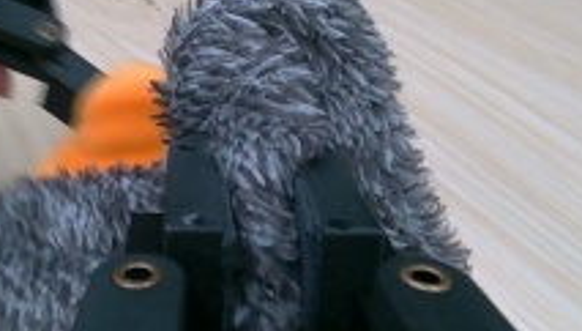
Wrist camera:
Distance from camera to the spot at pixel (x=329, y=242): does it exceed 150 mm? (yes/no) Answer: no
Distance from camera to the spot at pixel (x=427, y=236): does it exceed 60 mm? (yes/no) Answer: yes
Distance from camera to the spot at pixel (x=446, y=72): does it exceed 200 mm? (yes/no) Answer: yes
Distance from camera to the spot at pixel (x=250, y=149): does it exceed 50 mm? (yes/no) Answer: yes
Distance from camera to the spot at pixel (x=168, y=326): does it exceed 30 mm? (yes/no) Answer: yes
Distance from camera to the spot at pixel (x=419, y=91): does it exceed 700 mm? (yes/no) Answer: no
